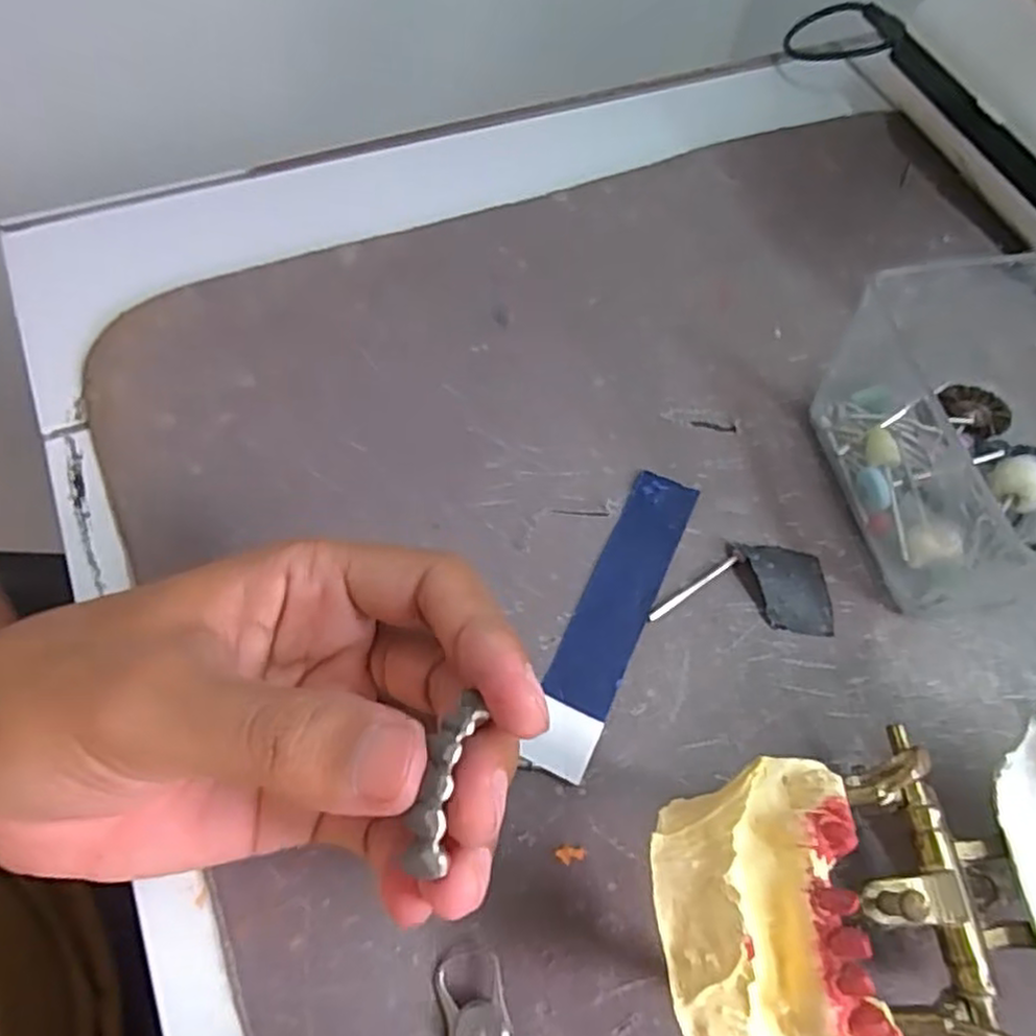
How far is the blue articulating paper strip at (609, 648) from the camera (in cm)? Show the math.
Opposite edges: (665, 476), (544, 770)
Actual size ≈ 9.7 cm
Apparent size = √((665 − 544)² + (770 − 476)²) = 318 px
Focal length ≈ 740 px
Distance from the camera = focal length × actual size / apparent size = 740 × 9.7 / 318 = 22.6 cm
